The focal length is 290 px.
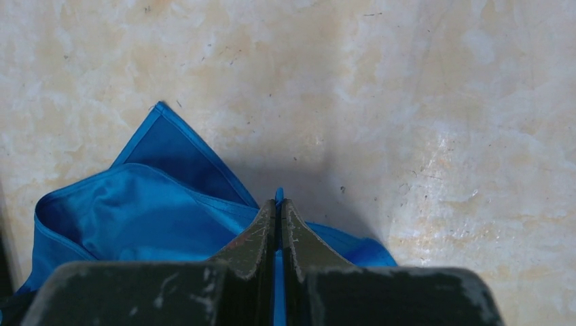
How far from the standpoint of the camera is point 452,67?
199mm

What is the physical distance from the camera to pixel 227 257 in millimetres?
78

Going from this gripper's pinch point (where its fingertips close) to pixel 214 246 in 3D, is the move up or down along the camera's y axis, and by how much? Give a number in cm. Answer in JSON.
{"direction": "down", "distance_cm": 5.1}

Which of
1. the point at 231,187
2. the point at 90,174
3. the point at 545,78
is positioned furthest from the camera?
the point at 90,174

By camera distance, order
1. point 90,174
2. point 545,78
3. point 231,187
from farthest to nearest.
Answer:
point 90,174
point 231,187
point 545,78

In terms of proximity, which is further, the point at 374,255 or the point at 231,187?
the point at 231,187

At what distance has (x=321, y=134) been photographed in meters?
0.228

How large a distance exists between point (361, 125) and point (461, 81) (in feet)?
0.236

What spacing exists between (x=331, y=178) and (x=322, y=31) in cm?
11.0

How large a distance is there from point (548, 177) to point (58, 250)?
1.405 ft

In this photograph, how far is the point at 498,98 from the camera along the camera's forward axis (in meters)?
0.194

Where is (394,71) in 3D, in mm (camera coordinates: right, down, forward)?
(76, -66, 208)

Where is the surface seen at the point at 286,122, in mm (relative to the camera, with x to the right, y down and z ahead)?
(-2, -34, 234)

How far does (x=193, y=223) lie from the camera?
0.862ft

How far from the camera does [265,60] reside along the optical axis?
0.757 ft

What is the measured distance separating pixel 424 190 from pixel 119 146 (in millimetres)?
270

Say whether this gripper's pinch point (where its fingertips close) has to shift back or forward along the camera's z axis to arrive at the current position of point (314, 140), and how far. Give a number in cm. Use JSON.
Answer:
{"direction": "forward", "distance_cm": 8.1}

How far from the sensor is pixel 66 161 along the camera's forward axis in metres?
0.298

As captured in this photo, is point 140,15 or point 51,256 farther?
point 51,256

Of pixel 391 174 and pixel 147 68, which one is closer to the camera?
pixel 391 174

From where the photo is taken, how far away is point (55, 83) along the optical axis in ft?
0.940

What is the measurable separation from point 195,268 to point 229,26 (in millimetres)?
238

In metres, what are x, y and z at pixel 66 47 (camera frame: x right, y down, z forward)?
(-0.212, -0.112, 0.277)

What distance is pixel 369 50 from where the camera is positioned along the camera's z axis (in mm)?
210

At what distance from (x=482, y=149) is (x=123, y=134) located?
0.299m

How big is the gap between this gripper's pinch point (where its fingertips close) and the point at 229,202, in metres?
0.111

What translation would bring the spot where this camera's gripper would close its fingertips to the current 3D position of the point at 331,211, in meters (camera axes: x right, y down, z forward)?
(0.038, 0.017, 0.086)
